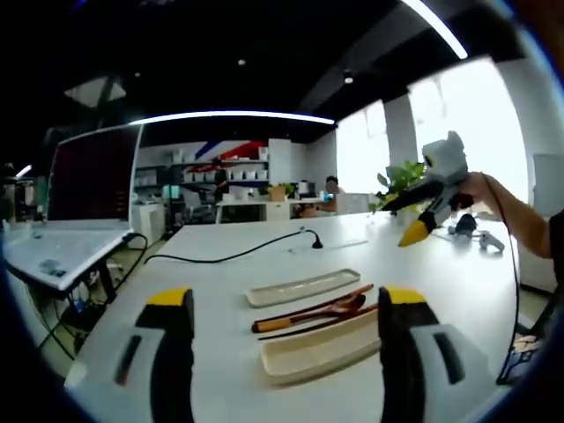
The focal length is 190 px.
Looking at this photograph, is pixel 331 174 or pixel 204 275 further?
pixel 331 174

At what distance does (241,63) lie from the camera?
1718 mm

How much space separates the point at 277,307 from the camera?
0.274 m

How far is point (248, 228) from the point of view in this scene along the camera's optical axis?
91.5 centimetres

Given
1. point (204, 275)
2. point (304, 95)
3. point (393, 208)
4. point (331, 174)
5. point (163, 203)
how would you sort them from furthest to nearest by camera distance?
point (331, 174)
point (163, 203)
point (304, 95)
point (204, 275)
point (393, 208)

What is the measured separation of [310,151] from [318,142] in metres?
0.536

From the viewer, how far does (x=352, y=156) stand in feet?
12.648

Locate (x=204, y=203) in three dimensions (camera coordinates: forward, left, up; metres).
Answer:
(4.579, 2.202, 0.158)

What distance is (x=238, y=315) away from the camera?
0.807ft

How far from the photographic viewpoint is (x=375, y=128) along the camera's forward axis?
120.17 inches

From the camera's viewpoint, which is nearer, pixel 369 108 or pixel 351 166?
pixel 369 108

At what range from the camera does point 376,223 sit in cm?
100.0

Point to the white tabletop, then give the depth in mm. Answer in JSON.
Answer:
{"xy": [220, 291], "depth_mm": 318}

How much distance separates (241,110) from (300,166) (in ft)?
8.901

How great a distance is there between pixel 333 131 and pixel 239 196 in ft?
9.892

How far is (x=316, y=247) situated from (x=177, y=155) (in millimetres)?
5076

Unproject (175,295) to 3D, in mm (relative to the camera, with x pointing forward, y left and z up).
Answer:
(85, 65, -51)

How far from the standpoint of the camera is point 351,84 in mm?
2536
